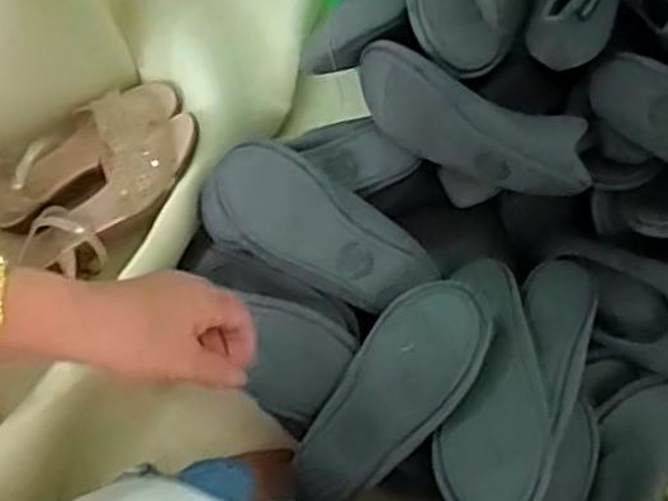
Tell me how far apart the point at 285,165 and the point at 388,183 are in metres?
0.103

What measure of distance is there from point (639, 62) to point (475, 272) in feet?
0.790

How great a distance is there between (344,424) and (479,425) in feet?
0.389

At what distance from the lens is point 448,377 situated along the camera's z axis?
2.129 ft

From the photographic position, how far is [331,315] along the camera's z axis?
71.6 centimetres

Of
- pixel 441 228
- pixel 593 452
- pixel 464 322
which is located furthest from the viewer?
pixel 441 228

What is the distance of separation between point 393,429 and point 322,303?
136mm

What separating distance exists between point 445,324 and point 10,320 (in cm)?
36.5

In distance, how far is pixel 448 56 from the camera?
2.335ft

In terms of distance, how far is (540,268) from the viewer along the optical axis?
0.735 metres

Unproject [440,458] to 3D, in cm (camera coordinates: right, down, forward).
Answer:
(9.1, 17.7, 65.3)

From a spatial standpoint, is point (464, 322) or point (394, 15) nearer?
point (464, 322)

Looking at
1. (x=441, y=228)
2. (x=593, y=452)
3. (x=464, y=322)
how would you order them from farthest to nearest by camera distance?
1. (x=441, y=228)
2. (x=593, y=452)
3. (x=464, y=322)

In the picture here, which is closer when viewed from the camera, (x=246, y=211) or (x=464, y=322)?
(x=464, y=322)

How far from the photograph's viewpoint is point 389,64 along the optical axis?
0.700 metres

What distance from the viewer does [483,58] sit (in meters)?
0.705

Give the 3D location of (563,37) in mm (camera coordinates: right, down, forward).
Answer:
(193, -179, 631)

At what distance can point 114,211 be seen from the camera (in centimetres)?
81.5

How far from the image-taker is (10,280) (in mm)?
400

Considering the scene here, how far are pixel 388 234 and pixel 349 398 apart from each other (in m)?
0.157

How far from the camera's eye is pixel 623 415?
2.341ft

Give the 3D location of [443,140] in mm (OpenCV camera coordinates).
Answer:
(102, -103, 711)
